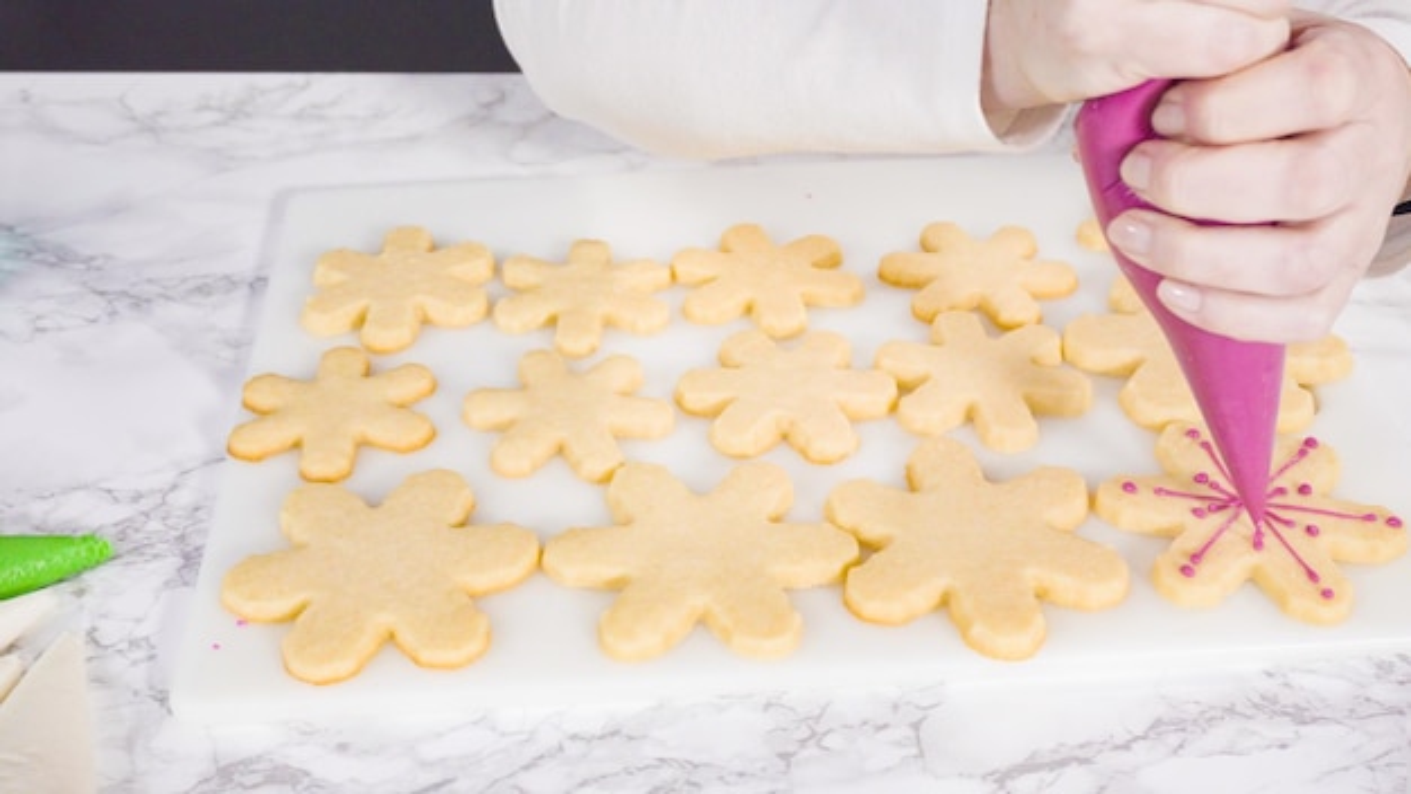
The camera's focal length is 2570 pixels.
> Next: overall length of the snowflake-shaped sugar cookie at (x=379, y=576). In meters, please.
~0.093 m
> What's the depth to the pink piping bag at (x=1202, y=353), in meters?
~0.741 m
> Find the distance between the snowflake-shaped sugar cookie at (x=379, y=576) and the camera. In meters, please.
~0.755 m
